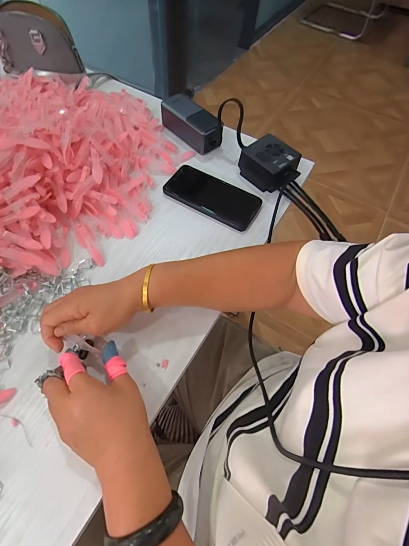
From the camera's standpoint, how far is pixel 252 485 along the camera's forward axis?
10.04 inches

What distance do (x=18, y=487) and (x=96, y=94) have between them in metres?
0.648

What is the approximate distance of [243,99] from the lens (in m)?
2.169

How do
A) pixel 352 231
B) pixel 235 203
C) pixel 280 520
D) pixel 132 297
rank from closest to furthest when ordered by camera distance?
pixel 280 520 → pixel 132 297 → pixel 235 203 → pixel 352 231

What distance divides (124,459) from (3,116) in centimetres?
46.4

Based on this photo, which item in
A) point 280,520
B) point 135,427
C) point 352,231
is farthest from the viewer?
point 352,231

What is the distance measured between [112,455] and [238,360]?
273 millimetres

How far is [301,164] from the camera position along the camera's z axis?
0.546 meters

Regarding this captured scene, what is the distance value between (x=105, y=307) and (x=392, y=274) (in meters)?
0.280

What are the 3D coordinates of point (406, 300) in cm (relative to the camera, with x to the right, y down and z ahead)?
(15.4, 2.0, 23.6)

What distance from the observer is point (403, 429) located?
22.3 centimetres

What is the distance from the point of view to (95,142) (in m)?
0.456

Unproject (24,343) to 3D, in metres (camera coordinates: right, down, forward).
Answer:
(-0.229, 0.087, 0.366)

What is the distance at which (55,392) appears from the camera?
0.293 m

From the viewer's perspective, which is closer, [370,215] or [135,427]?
[135,427]

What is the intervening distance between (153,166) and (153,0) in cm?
131.3

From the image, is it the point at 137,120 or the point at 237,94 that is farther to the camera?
the point at 237,94

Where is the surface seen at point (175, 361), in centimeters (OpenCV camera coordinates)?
(-3.6, 10.6, 36.6)

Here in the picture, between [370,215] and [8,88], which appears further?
[370,215]

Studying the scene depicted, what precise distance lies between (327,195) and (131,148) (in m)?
1.456

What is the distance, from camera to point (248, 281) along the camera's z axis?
34.8cm

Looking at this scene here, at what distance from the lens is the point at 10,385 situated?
1.128 feet

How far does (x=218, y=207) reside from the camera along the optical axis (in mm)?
473
